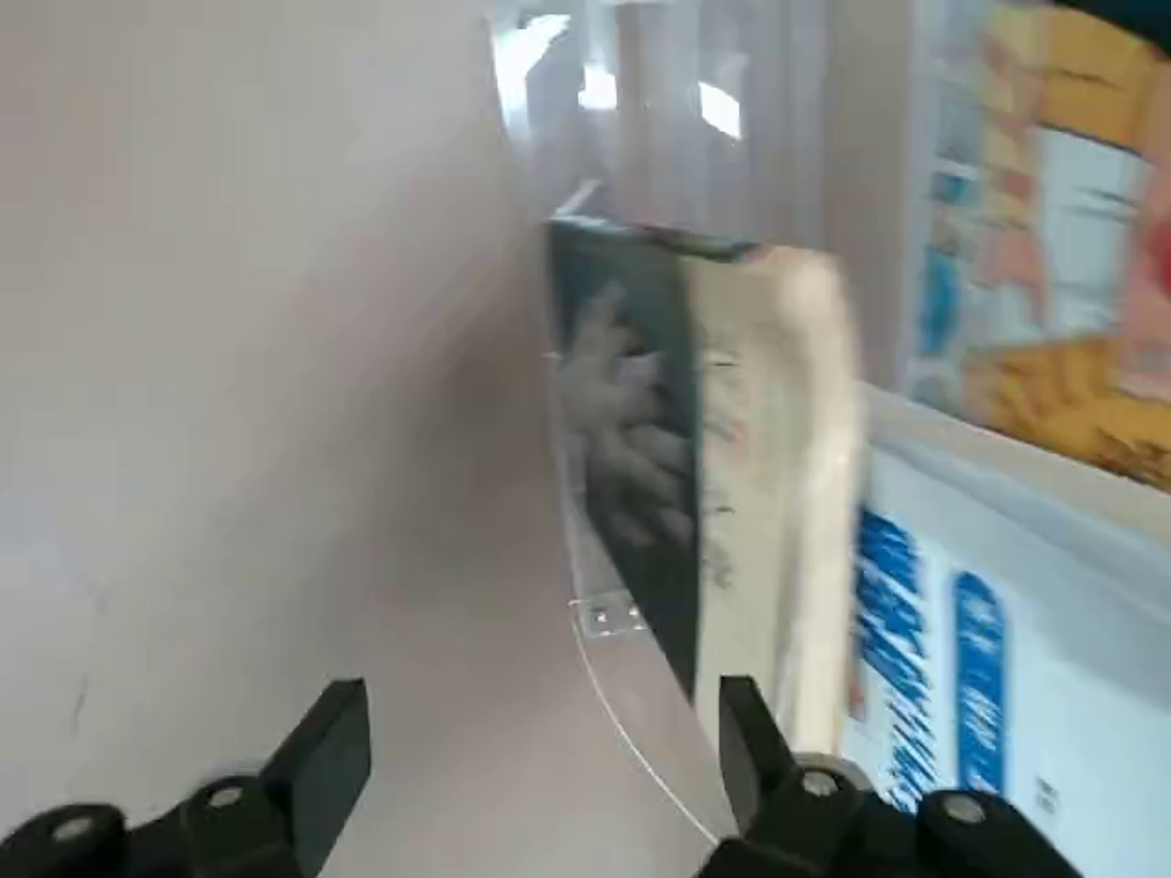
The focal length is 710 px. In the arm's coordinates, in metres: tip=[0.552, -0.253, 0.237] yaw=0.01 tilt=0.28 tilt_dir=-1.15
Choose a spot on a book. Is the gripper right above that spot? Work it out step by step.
Book: at (632, 439)
Where the gripper would land: (521, 387)
Offset right in the picture ≈ 0.042 m
Offset up in the picture ≈ 0.005 m (as if seen from straight overhead; perspective puts the point's pixel below the landing spot)
Picture right, in the arm's axes = (cos(yaw), sin(yaw)) = (cos(0.01), sin(0.01)) = (1.000, 0.010)
Picture up, in the arm's axes = (-sin(yaw), cos(yaw)) = (-0.010, 1.000)
Move = offset right * picture right + offset up * picture up = 0.042 * (1.000, 0.010) + 0.005 * (-0.010, 1.000) = (0.042, 0.005) m
Target = tip + move = (0.552, -0.253) + (0.042, 0.005) = (0.594, -0.248) m
Distance to move = sqrt(0.042^2 + 0.005^2) = 0.042 m
Lined up (within 0.02 m)? 0.042 >= 0.02, so no
